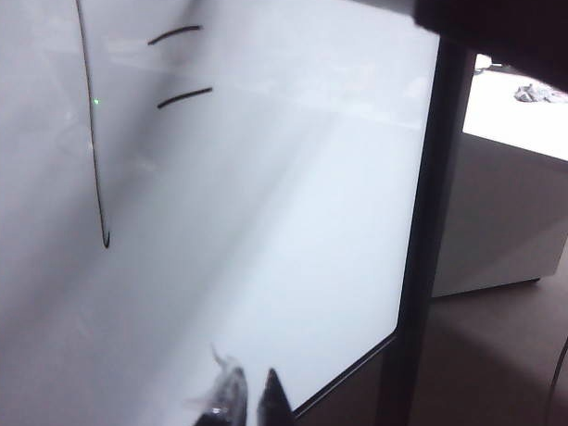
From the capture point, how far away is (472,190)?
1.29 meters

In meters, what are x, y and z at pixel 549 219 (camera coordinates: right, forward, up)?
(0.914, 1.432, -0.021)

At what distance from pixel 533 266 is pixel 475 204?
0.44 metres

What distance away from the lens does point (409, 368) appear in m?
0.51

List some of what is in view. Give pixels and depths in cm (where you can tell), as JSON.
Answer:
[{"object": "thin cable", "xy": [561, 357]}, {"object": "white cabinet", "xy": [509, 206], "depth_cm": 136.0}]

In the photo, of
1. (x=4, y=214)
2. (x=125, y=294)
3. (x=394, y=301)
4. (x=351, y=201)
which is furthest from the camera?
(x=394, y=301)

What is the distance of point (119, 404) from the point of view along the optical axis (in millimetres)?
248

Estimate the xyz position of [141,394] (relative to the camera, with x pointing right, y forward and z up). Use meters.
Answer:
(-0.086, 0.256, -0.109)

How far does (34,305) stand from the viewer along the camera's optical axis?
0.20 metres

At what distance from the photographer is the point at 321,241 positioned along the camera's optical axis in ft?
1.06

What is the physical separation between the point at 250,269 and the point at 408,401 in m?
0.38

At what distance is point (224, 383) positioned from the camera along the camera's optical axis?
0.30m

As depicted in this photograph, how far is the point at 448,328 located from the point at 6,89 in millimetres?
1447

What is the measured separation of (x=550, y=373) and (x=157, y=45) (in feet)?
4.64

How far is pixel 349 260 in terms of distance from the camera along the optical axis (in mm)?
360

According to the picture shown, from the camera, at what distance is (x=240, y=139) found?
238mm

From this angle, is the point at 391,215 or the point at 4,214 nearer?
the point at 4,214

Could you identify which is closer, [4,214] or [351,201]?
[4,214]
